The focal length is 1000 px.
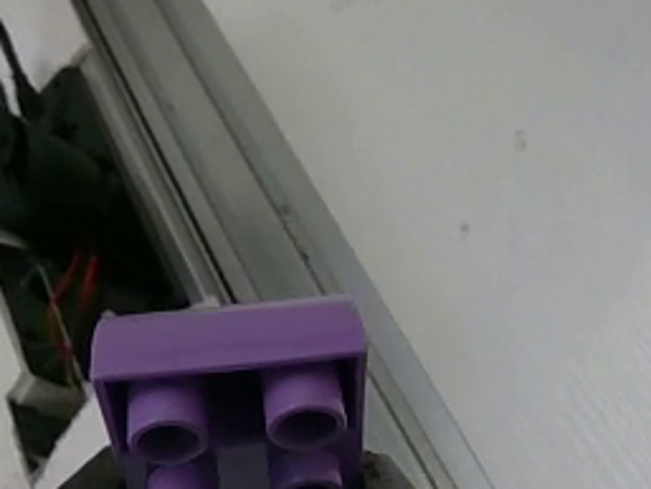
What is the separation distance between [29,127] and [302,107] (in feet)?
0.439

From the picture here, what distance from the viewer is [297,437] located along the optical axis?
0.381 feet

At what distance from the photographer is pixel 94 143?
550 mm

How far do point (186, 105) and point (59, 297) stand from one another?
4.82 inches

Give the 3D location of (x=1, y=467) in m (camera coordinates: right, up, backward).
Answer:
(-0.176, -0.121, -0.524)

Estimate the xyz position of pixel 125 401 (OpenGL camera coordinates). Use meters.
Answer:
(-0.024, -0.019, -0.119)

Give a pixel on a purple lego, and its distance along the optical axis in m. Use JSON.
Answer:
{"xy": [231, 464], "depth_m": 0.125}

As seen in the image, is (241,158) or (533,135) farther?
(241,158)

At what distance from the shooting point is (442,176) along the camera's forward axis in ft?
1.376

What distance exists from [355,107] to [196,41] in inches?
5.04

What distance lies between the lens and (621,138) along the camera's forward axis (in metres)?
0.376

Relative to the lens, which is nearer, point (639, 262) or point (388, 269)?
point (639, 262)

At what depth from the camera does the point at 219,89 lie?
1.714 ft

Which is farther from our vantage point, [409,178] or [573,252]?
[409,178]

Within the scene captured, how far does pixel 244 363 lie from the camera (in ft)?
0.365

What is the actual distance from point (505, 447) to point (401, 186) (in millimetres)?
124

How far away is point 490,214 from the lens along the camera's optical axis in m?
0.399

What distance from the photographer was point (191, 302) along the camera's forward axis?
469mm
